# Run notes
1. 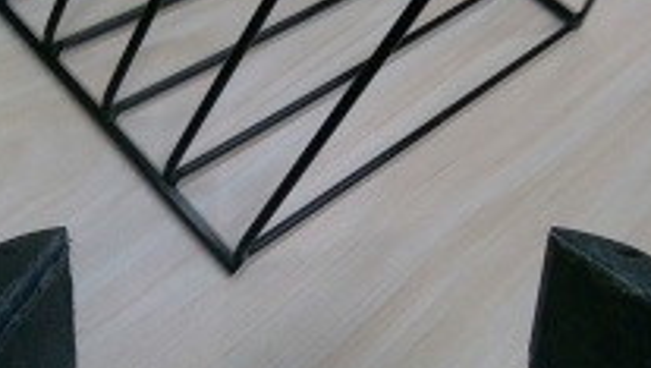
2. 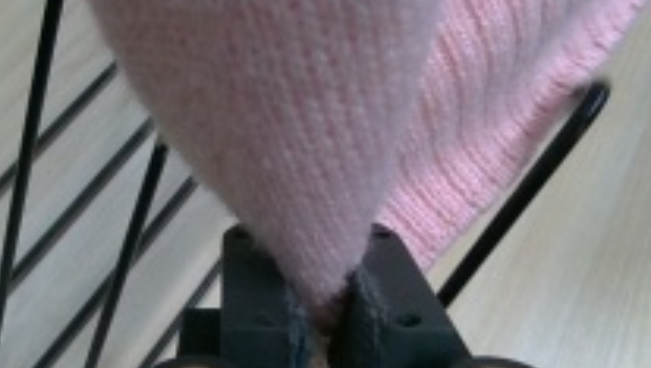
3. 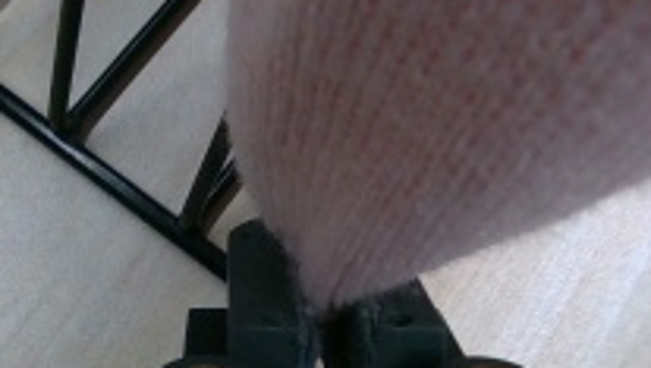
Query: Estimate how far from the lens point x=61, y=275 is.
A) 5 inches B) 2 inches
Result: A)
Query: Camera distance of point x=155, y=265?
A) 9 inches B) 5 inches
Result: B)
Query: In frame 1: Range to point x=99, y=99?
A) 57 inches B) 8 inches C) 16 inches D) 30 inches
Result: B)
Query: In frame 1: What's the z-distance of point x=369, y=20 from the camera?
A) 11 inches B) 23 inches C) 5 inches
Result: A)
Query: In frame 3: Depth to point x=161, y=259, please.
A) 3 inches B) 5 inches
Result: B)
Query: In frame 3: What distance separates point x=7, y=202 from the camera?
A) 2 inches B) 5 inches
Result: B)
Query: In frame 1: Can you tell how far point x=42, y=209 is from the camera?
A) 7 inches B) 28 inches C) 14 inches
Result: A)
